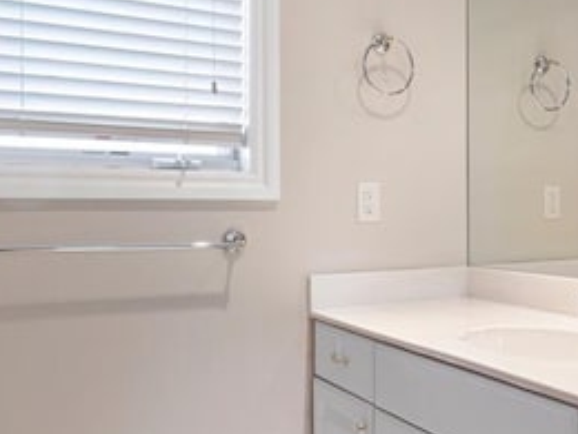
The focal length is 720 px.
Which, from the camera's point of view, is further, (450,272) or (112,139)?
(450,272)

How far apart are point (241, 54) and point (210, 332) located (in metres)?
0.77

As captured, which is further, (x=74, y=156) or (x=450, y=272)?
(x=450, y=272)

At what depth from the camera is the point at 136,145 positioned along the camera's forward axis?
1992 millimetres

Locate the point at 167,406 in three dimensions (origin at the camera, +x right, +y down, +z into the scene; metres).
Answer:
(-0.30, 0.49, 2.02)

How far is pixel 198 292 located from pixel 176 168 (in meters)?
0.34

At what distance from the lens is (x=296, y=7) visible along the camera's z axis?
6.91 feet

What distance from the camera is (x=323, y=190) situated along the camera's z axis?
215 cm

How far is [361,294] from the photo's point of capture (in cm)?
218

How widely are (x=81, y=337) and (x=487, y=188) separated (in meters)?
1.26

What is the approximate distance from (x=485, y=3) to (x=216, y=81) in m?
0.92

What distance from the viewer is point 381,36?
2.21 metres

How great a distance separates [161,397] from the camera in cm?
202

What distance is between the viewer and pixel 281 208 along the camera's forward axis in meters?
2.10

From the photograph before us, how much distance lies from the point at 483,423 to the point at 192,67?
3.98 ft

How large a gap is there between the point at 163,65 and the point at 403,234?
866 millimetres

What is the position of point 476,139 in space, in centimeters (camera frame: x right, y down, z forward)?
(62, -26, 232)

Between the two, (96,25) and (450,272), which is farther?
(450,272)

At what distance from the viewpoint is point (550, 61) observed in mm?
2068

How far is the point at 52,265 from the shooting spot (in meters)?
1.92

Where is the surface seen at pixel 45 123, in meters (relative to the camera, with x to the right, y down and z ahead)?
(-0.57, -0.23, 1.91)
